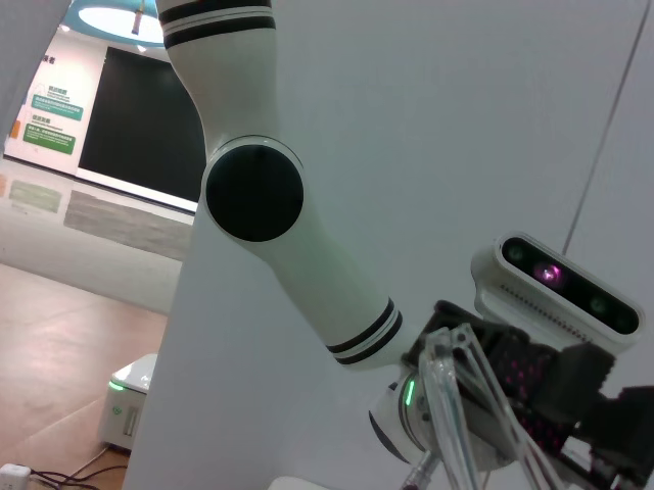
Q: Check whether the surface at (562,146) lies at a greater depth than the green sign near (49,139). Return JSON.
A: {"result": false}
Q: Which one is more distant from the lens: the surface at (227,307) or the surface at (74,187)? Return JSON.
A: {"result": "surface at (74,187)"}
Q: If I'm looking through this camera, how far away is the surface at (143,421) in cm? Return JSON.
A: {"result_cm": 70.9}
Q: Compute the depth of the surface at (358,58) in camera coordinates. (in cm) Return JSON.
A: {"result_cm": 66.3}
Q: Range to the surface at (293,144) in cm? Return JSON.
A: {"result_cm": 67.5}
